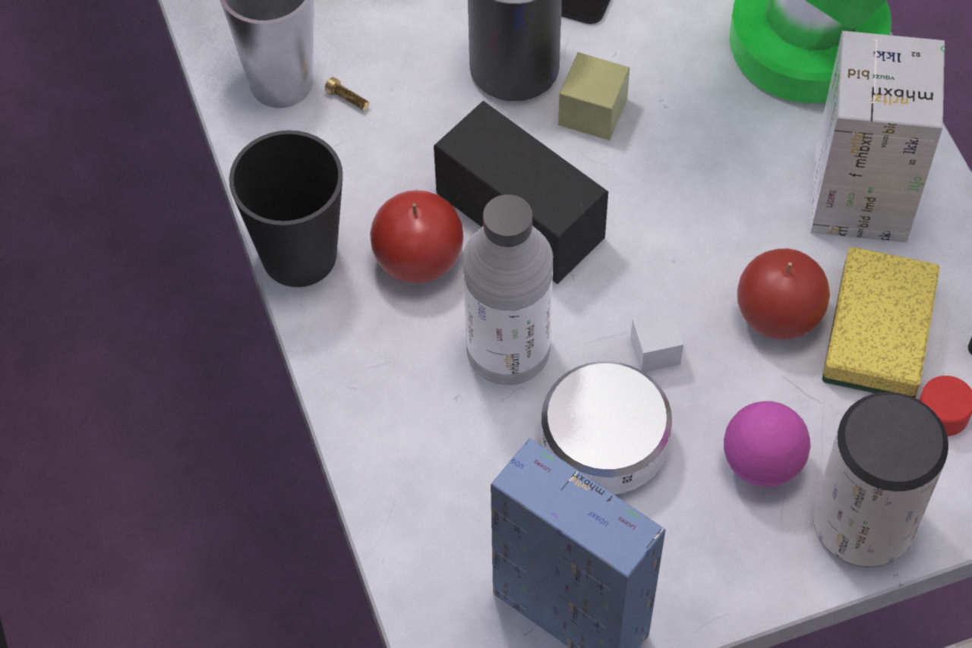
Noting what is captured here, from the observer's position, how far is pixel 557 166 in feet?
4.610

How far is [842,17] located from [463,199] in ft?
0.943

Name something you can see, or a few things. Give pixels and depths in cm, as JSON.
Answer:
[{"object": "box", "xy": [572, 553], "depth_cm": 117.2}, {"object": "cube", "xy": [593, 95], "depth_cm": 146.0}]

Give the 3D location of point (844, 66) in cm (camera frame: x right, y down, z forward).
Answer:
(23.4, -16.8, 134.7)

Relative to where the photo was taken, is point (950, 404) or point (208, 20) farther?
point (208, 20)

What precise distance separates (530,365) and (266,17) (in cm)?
33.1

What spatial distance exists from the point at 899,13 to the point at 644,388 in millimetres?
1118

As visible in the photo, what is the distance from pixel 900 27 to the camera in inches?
91.38

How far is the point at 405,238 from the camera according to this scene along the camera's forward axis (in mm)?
1385

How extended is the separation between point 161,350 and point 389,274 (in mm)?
742

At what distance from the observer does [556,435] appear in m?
1.333

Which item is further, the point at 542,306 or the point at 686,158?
the point at 686,158

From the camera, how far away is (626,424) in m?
1.336

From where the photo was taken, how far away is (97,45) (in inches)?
91.39

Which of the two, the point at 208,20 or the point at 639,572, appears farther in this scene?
the point at 208,20

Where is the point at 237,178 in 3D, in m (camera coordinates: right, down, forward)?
(-0.164, -0.096, 1.368)

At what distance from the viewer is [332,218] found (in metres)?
1.369

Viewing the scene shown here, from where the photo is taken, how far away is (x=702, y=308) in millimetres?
1419
